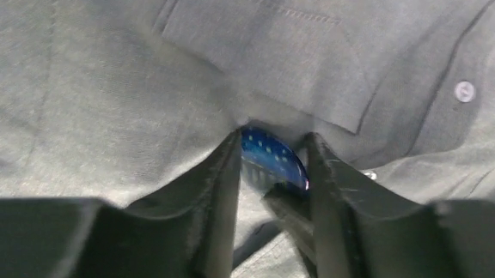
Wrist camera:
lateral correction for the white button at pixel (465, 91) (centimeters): 11.0 right
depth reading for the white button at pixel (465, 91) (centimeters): 19.2
